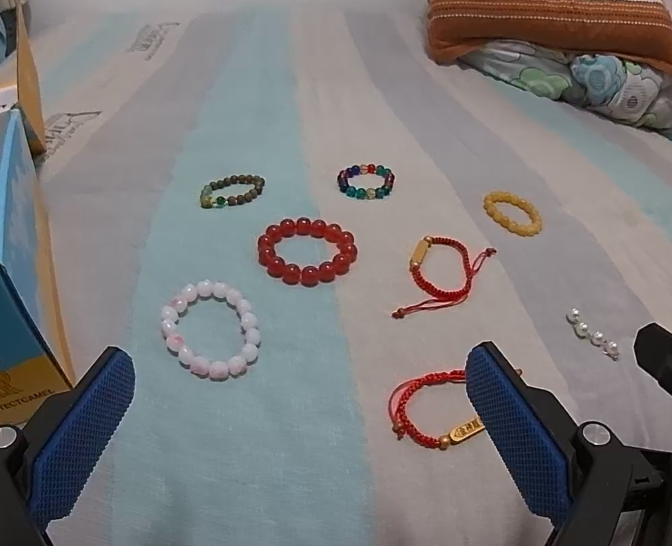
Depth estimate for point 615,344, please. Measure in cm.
It's roughly 27.8 centimeters from the lens.
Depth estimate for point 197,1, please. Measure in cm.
It's roughly 100.4 centimeters from the lens.
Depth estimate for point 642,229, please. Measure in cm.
It's roughly 41.0 centimeters from the lens.
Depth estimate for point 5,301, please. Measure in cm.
It's roughly 14.1 centimeters from the lens.
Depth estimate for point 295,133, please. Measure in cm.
It's roughly 50.1 centimeters from the lens.
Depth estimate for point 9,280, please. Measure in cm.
It's roughly 13.9 centimeters from the lens.
